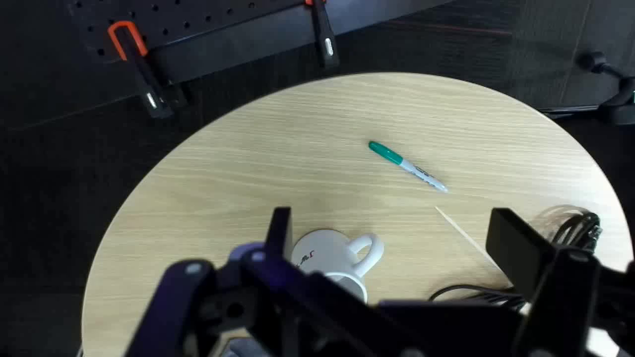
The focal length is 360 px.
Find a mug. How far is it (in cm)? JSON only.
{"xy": [325, 252], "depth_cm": 47.1}
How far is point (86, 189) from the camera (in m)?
1.30
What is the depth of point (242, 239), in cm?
53.1
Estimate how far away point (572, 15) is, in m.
1.23
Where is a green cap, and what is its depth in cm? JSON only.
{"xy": [378, 148], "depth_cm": 49.4}
